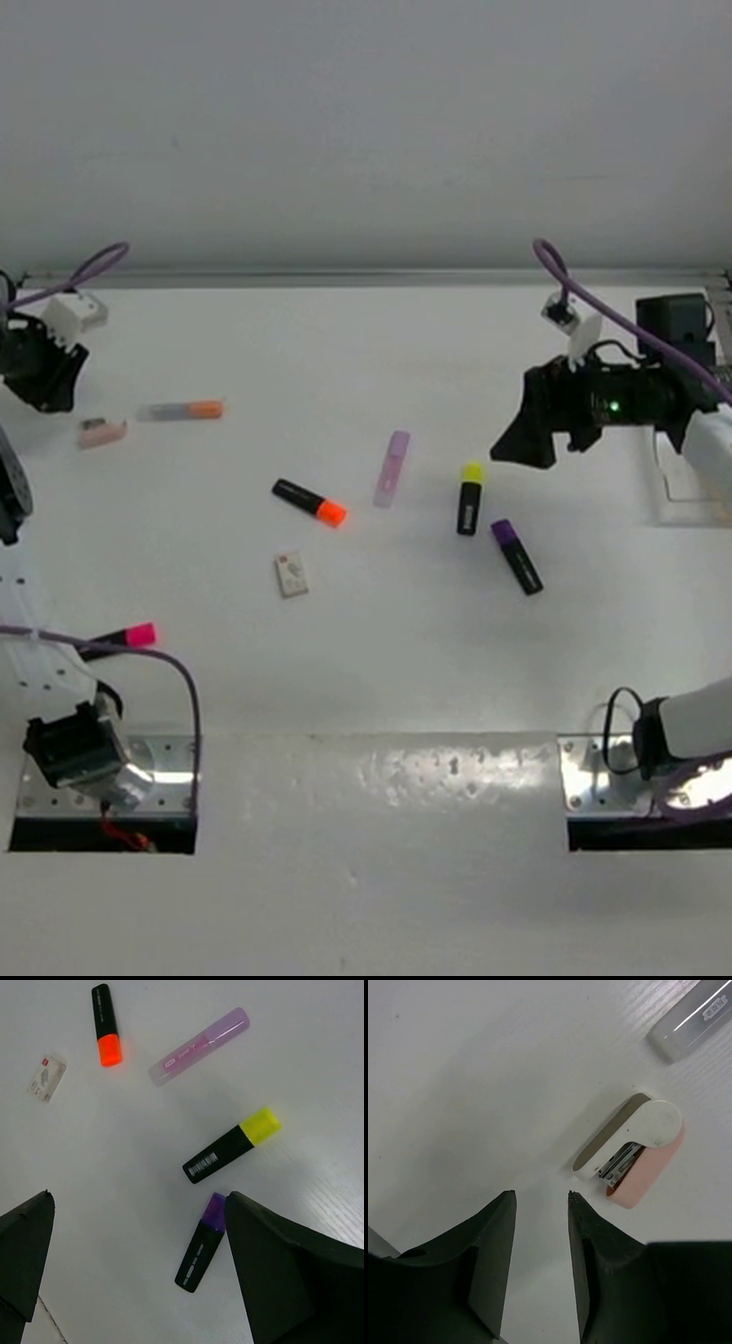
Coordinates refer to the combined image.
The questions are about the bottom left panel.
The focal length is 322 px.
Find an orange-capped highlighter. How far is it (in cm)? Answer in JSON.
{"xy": [105, 1025], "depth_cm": 38.5}
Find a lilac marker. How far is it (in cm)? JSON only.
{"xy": [200, 1046], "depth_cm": 34.1}
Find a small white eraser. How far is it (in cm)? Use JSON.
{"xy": [45, 1078], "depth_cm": 41.7}
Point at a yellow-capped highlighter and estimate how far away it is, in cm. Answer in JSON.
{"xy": [232, 1145], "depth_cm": 31.7}
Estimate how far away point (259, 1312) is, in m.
0.108
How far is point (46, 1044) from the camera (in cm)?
43.8
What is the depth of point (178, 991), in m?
0.365
